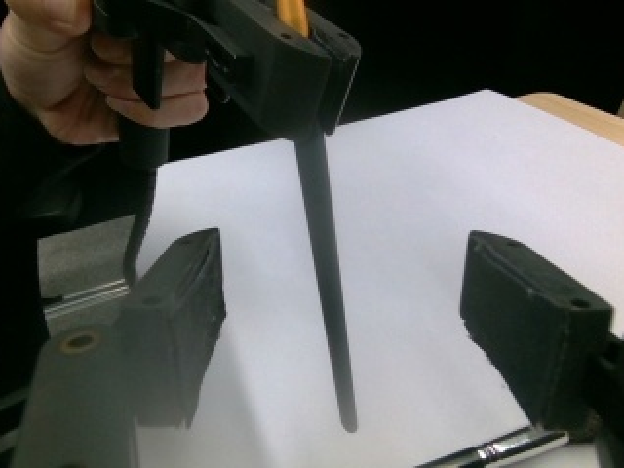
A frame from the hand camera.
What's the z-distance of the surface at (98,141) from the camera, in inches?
8.7 inches

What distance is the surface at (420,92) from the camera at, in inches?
37.6 inches

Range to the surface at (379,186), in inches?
17.2 inches

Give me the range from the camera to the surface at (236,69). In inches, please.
4.2 inches

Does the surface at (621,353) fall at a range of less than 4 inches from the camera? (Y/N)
Y

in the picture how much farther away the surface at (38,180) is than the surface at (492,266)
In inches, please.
6.4 inches

